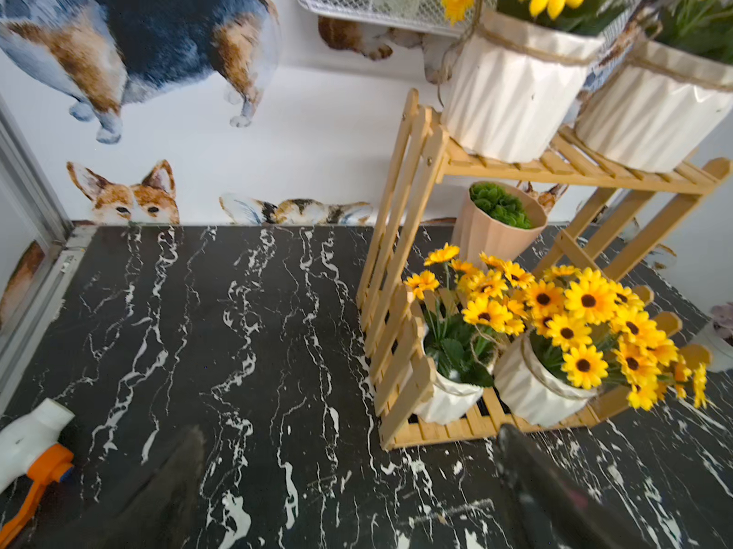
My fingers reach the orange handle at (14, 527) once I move 27.5 cm left, 20.5 cm down and 7.3 cm forward.
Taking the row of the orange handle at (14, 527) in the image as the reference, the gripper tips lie above it.
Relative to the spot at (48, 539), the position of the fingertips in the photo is higher.
